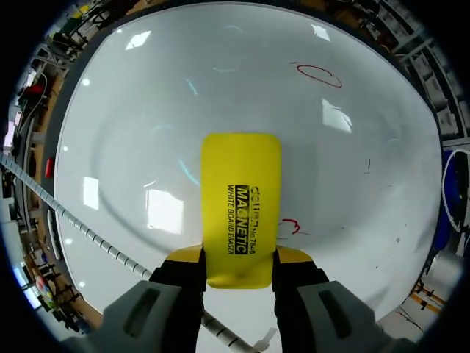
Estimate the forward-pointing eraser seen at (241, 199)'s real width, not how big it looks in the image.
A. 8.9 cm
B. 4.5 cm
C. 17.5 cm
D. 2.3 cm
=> B.
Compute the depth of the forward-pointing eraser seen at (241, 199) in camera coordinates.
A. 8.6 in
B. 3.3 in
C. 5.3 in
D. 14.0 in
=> B.
